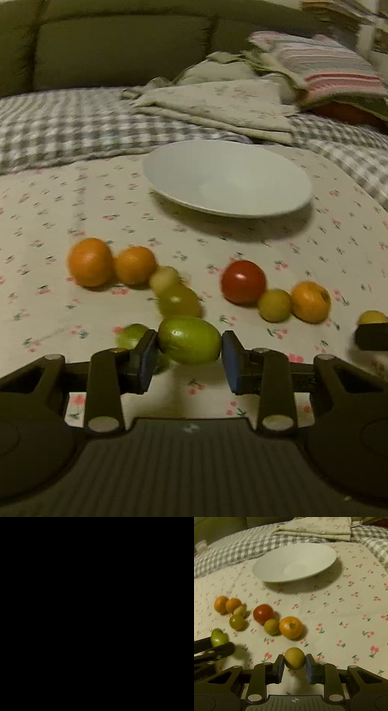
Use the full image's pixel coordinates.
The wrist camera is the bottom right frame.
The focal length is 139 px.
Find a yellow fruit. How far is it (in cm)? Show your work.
Position in the image: (295, 658)
Edges: (293, 647), (296, 669)
Apparent size = sqrt((296 - 293)**2 + (669 - 647)**2) = 22 px
Actual size ~ 2.2 cm
Distance = focal length * actual size / apparent size = 139 * 2.2 / 22 = 13.9 cm
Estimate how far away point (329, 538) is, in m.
0.399
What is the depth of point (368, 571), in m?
0.264
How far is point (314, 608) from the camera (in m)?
0.244
